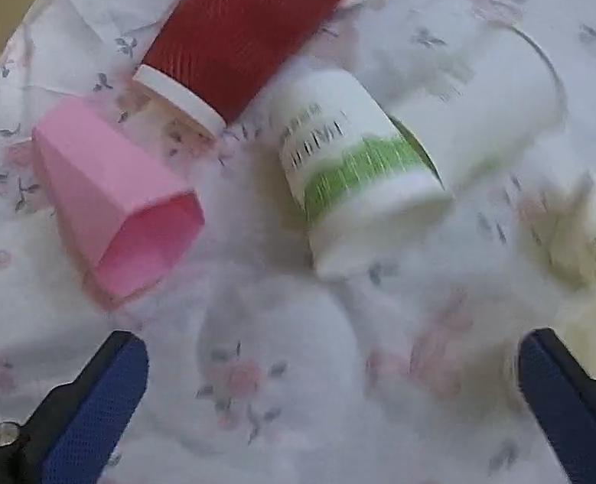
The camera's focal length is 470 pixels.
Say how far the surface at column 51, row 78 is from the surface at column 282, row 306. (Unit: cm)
19.9
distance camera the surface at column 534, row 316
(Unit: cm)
23.0
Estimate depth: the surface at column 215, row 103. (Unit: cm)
23.0
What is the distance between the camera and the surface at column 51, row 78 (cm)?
25.4
